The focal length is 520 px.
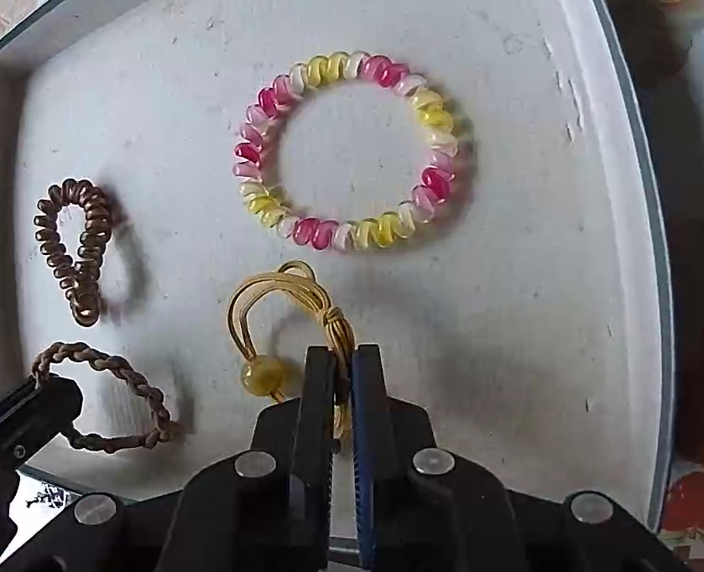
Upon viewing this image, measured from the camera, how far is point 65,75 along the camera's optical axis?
217mm

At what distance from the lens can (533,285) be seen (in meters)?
0.137

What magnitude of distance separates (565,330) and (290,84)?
0.114 meters

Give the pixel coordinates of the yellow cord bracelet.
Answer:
[267,305]

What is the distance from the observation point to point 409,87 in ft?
0.476

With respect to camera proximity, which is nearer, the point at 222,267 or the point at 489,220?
the point at 489,220

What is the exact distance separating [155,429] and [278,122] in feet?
0.408

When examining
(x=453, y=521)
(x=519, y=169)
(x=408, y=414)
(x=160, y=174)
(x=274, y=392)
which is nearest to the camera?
(x=453, y=521)

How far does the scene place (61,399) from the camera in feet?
0.575

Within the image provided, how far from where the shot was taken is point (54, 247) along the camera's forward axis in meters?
0.192

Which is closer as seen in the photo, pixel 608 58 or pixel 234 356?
pixel 608 58

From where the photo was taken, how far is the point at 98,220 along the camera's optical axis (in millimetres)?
188

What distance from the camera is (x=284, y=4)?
0.542ft

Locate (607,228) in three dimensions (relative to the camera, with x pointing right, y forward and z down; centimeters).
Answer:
(7.0, 12.9, -1.4)

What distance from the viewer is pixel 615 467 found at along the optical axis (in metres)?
0.128

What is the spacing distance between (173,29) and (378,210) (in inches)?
4.79

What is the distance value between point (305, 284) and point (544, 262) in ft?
0.218

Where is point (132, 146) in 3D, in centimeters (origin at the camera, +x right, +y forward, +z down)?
(-9.1, 19.3, -5.6)
